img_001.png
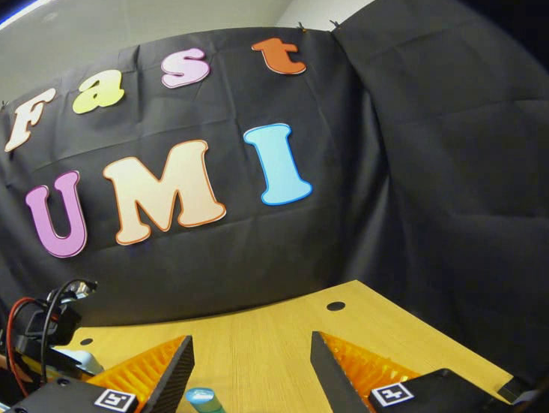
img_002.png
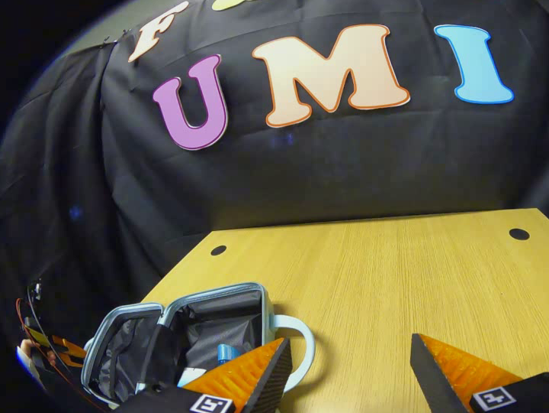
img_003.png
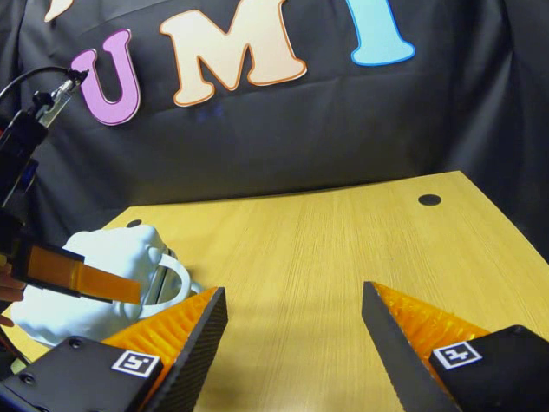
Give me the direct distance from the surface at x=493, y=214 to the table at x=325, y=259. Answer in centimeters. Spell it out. forty centimetres
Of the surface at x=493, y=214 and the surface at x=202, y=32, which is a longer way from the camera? the surface at x=202, y=32
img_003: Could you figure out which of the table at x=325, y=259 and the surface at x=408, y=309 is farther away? the table at x=325, y=259
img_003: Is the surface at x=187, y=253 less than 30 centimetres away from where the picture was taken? no
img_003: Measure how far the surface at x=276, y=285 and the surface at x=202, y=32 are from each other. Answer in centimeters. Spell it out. seventy-three centimetres
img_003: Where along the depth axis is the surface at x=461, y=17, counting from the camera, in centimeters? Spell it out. forty-five centimetres
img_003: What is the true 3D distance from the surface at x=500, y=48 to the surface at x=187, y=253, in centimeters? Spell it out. one hundred nine centimetres
